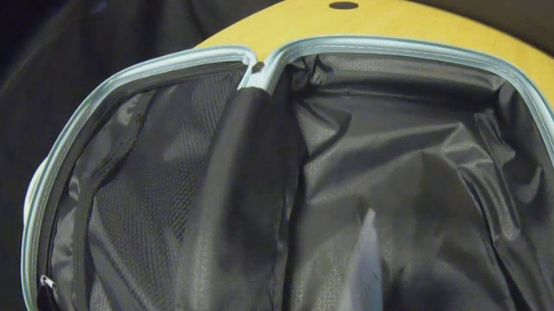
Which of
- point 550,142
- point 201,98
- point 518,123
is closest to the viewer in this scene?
point 550,142

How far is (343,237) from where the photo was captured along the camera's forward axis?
0.163 metres

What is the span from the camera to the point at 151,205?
182 mm

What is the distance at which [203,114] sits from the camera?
0.215m

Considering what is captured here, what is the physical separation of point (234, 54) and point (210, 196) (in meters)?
0.159

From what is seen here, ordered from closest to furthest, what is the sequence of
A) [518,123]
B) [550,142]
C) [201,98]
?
[550,142] → [518,123] → [201,98]

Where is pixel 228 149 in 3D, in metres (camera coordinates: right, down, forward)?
(-0.027, -0.005, 0.148)

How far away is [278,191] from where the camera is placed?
0.547 ft

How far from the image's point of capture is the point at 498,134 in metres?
0.172

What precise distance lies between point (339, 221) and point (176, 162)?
13.1cm

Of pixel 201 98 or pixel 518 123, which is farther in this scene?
pixel 201 98

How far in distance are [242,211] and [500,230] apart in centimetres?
17.5

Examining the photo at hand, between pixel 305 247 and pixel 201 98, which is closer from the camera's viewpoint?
pixel 305 247

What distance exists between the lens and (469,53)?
0.554 feet

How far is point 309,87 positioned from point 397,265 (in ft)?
0.578

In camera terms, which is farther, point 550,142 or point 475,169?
point 475,169

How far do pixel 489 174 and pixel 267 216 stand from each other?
0.172m

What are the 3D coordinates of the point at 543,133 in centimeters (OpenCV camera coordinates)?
(18.2, -3.3, 12.1)

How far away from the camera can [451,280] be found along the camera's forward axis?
0.126m

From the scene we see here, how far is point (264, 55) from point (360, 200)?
10.04 inches

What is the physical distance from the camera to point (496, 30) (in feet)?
1.084

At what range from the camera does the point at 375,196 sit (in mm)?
178

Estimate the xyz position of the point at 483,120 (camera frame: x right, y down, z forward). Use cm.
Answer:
(17.5, -4.6, 18.5)
